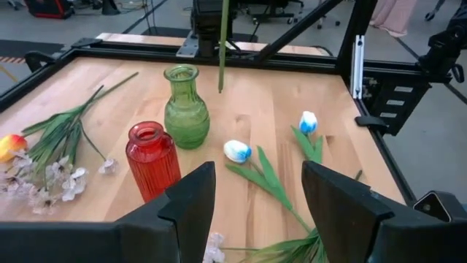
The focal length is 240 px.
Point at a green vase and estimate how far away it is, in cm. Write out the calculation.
Pixel: (187, 120)
Edges: (187, 64), (187, 148)
Size in pixels = 148 − 64 = 84 px
Actual size ≈ 13.6 cm
Distance = focal length × actual size / size in pixels = 240 × 13.6 / 84 = 38.9 cm
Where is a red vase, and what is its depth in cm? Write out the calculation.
Pixel: (151, 152)
Edges: (131, 167), (175, 149)
Size in pixels = √((175 − 131)² + (167 − 149)²) = 48 px
Actual size ≈ 5.0 cm
Distance = focal length × actual size / size in pixels = 240 × 5.0 / 48 = 25.0 cm
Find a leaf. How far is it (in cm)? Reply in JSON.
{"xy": [307, 148], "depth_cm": 40.2}
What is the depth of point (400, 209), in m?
0.063
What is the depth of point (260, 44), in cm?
76.5
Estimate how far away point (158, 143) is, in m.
0.250
